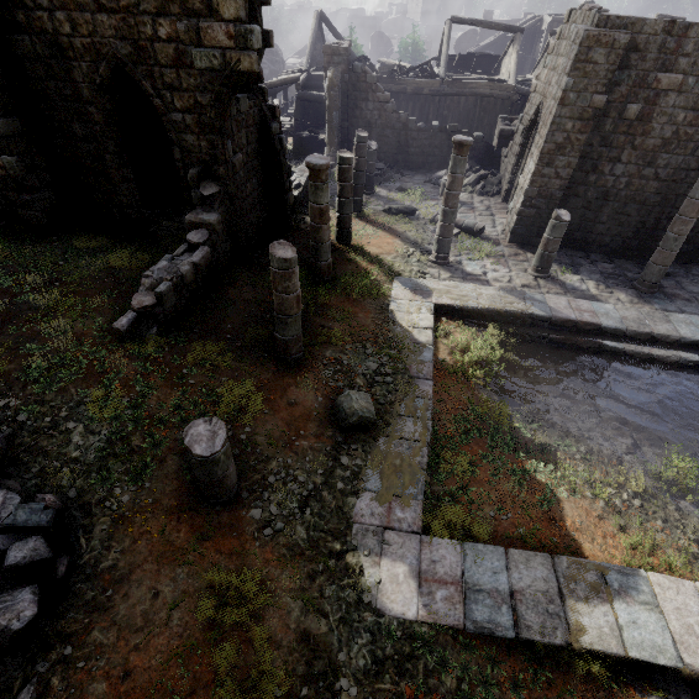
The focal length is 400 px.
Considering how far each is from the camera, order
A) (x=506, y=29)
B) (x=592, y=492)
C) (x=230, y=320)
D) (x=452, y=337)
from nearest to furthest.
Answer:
(x=592, y=492), (x=230, y=320), (x=452, y=337), (x=506, y=29)

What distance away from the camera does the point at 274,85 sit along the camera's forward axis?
2616cm

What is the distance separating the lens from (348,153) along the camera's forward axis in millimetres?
12688

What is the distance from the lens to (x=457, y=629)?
528 centimetres

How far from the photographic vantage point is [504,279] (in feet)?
44.5

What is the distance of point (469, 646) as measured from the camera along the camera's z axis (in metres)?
5.15

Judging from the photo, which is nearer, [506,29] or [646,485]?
[646,485]

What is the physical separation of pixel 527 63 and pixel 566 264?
3847 centimetres

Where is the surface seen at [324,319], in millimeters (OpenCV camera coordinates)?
(-669, -776, 10397)

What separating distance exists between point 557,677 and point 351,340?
7.25m

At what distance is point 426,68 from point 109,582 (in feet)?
110

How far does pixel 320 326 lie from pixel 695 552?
28.1 ft

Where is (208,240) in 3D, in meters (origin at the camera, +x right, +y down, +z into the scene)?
(-3.45, -2.65, 9.76)

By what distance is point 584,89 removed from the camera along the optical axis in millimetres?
12557

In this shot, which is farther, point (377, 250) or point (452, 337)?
point (377, 250)

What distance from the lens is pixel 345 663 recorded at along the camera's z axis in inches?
193

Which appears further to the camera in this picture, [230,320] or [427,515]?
[230,320]

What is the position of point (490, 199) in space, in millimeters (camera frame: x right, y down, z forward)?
(6989, -7391, 19921)

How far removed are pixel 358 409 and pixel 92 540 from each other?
4.58m

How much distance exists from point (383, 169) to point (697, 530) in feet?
66.6

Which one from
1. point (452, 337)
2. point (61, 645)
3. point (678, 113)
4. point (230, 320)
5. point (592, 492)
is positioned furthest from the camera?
point (678, 113)

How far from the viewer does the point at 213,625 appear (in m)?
4.94

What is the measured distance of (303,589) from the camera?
5.48m
